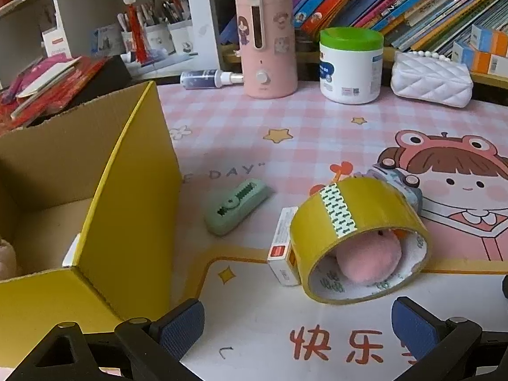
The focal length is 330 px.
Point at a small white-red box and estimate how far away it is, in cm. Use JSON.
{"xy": [280, 259], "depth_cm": 22.7}
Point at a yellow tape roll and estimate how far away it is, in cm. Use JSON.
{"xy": [356, 205], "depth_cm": 18.9}
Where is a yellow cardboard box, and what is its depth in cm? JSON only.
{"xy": [96, 171], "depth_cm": 30.8}
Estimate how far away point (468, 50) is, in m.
0.45
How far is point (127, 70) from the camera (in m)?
0.59
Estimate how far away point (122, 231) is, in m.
0.17
